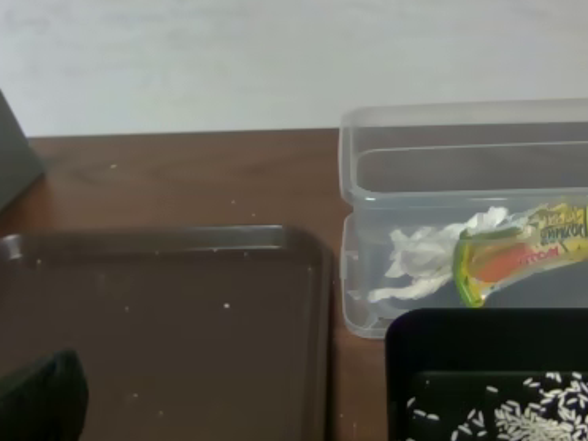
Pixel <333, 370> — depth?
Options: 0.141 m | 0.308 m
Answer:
0.308 m
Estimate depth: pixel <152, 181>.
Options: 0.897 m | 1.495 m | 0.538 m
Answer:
0.538 m
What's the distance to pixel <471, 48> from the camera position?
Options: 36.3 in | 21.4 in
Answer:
21.4 in
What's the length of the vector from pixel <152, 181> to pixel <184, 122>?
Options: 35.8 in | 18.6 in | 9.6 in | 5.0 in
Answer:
5.0 in
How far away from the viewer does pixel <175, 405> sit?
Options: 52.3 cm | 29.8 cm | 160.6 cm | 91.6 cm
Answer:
29.8 cm
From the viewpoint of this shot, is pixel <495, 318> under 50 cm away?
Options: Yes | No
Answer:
Yes
